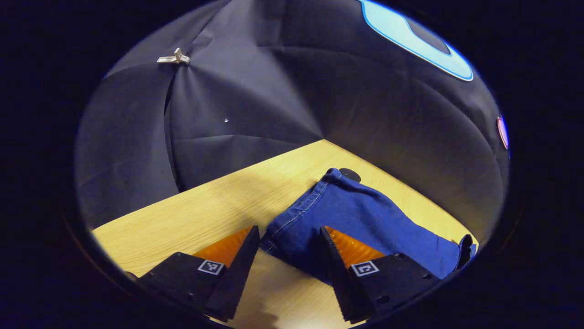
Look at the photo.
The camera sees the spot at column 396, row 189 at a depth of 305 millimeters.
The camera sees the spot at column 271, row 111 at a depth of 389 millimeters.
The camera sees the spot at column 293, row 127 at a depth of 421 millimeters.
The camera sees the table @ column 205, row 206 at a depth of 199 millimeters.
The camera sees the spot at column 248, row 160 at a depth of 469 millimeters.
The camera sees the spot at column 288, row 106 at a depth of 381 millimeters.
